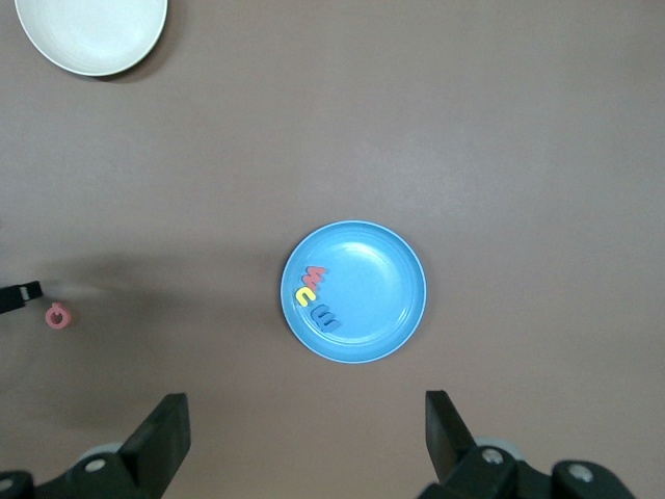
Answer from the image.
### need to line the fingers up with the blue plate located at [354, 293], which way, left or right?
right

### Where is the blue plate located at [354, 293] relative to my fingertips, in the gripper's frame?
right by 4.3 cm / down by 4.6 cm / forward by 39.7 cm

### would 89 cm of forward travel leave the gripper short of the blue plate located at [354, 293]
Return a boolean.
false

